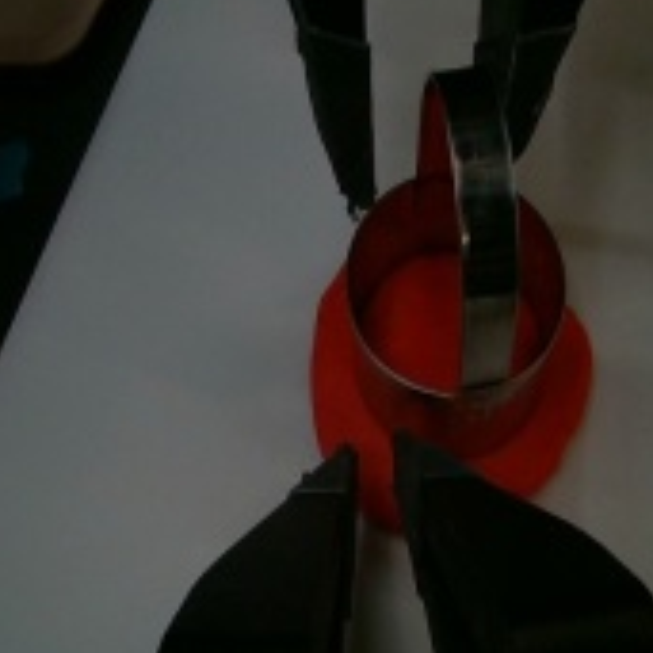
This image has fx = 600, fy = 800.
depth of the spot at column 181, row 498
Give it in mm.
159 mm
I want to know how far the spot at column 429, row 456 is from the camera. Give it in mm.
126 mm
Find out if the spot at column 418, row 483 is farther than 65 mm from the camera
yep
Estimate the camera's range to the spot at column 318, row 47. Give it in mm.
124 mm
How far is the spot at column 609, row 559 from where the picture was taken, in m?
0.079 m
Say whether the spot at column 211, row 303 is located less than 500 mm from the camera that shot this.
yep
